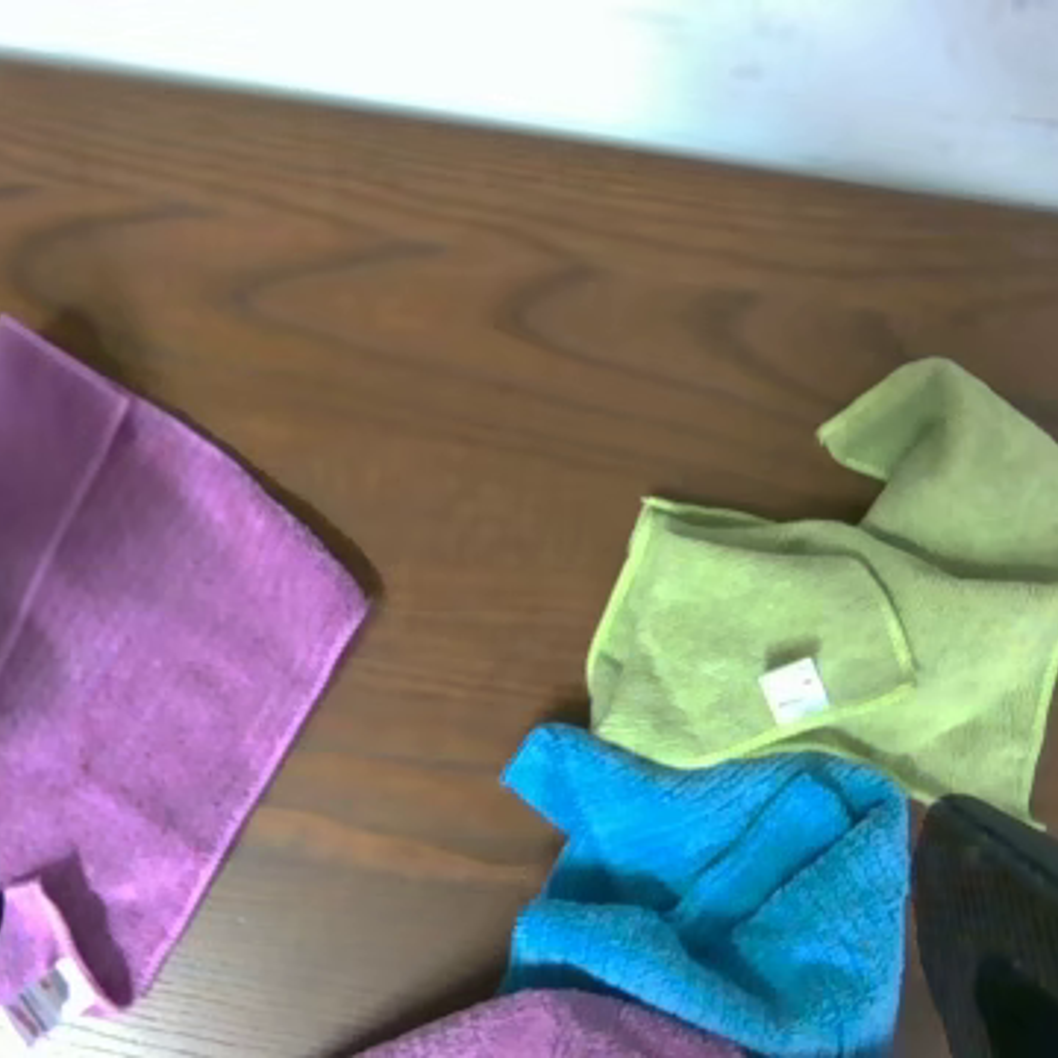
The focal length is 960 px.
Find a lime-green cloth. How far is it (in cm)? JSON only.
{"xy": [927, 598], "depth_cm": 36.4}
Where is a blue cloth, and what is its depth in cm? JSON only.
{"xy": [718, 909], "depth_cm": 37.4}
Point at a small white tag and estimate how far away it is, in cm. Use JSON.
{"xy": [789, 686], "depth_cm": 37.4}
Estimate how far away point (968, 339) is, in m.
0.443
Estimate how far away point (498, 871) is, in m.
0.403
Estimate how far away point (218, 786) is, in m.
0.411
